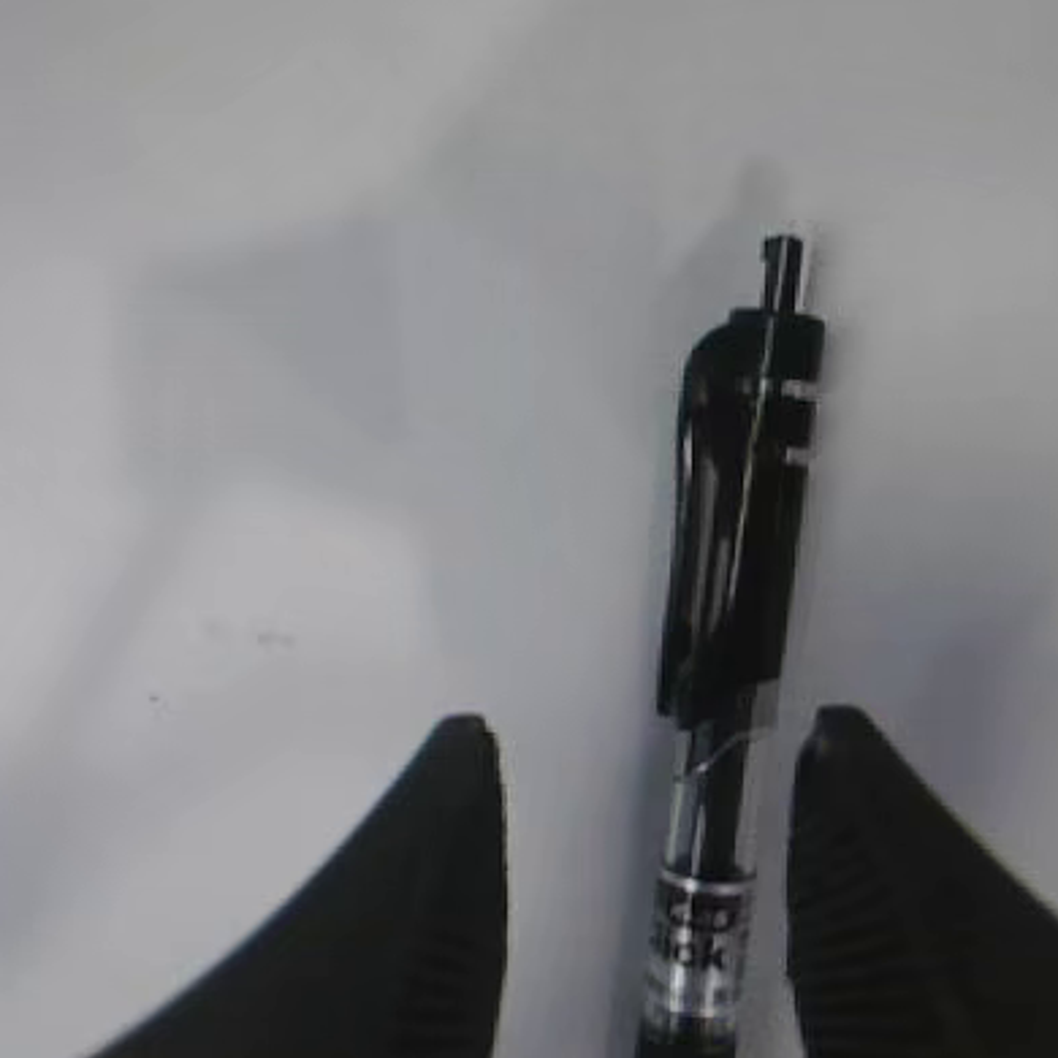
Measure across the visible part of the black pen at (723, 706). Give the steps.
Real size ≈ 1.4 cm
Endpoints: (656, 698), (772, 713)
Size in pixels = √((772 − 656)² + (713 − 698)²) = 117 px
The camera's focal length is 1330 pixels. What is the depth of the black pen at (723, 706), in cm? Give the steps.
Depth = focal length × real size / size in pixels = 1330 × 1.4 / 117 = 15.9 cm
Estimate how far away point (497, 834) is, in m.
0.109
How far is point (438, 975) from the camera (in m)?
0.088
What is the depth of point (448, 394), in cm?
16.1
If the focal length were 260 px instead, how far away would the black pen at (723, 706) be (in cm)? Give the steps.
Depth = focal length × real size / size in pixels = 260 × 1.4 / 117 = 3.1 cm
